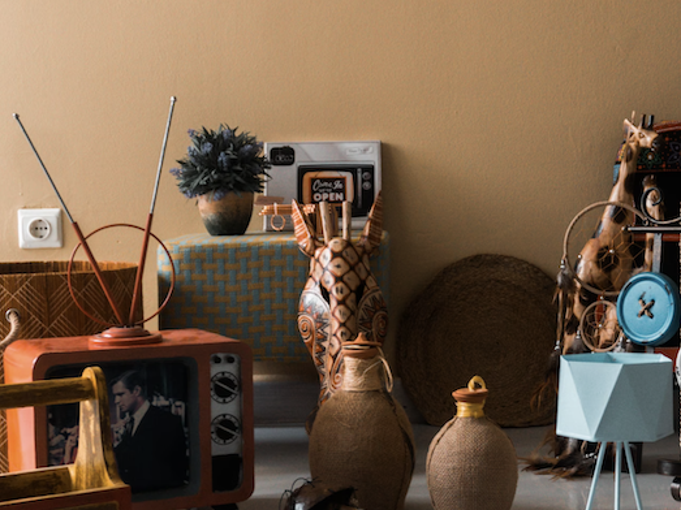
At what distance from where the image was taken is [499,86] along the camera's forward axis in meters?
2.49

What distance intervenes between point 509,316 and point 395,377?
0.32 m

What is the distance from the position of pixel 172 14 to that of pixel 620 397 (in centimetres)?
166

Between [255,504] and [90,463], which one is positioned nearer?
[90,463]

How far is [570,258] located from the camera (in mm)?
2456

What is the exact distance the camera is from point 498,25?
249cm

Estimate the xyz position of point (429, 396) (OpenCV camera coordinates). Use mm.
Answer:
(217, 344, 2449)

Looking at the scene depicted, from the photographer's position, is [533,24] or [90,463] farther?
[533,24]

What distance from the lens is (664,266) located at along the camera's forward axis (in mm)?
2366

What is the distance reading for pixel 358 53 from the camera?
98.6 inches

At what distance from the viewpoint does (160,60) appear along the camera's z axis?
2.53 meters

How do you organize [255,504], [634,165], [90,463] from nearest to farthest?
1. [90,463]
2. [255,504]
3. [634,165]

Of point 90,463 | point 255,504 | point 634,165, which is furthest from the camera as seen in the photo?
point 634,165

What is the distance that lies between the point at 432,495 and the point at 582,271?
662mm

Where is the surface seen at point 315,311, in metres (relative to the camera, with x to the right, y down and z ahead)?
(-0.05, 0.11, 2.04)

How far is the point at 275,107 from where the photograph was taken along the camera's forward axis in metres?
2.52

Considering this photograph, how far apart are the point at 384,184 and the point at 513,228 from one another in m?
0.34

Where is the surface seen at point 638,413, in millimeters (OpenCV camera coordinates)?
(383, 203, 1271)

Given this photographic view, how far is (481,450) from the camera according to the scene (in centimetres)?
156

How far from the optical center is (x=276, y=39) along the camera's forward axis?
8.24 feet

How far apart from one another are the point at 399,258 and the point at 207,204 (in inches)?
20.9

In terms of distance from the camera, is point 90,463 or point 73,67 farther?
point 73,67

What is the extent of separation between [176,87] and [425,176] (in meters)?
0.65
